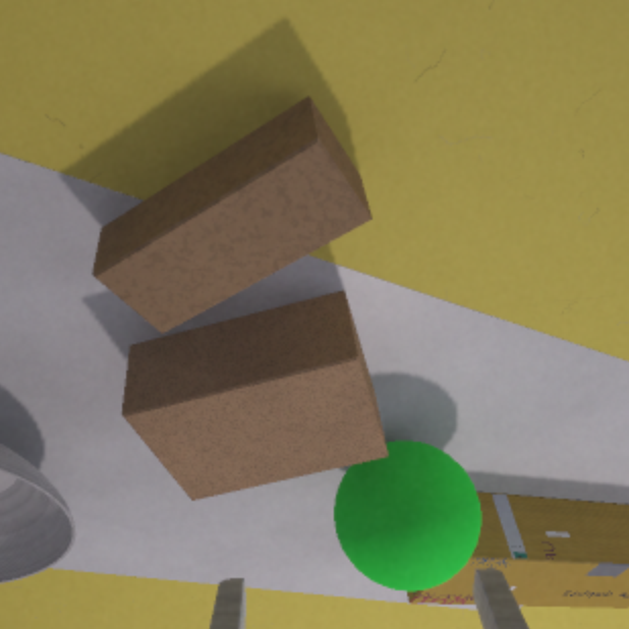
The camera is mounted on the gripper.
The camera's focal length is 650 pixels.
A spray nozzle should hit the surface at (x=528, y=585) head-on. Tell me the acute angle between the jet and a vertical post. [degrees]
0
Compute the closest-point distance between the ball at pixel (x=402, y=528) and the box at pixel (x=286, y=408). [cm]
1.8
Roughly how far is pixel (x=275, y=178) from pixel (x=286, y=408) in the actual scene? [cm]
8.7
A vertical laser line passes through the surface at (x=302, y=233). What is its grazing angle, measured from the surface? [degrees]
90
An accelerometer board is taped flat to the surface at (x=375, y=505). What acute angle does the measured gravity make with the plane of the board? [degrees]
15
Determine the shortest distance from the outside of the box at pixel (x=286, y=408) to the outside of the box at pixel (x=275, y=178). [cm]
2.2
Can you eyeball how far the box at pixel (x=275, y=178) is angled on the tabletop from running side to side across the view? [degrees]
31
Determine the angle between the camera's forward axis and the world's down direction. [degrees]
44
